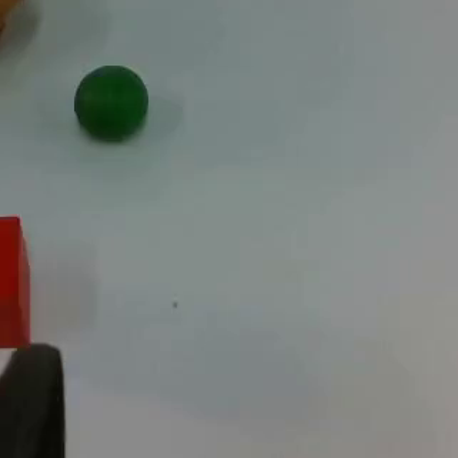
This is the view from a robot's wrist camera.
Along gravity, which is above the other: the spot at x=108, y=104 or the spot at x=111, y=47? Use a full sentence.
Of the spot at x=108, y=104 and the spot at x=111, y=47, the spot at x=108, y=104 is higher.

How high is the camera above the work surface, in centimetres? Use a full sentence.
The lens's height over the work surface is 38.8 centimetres.

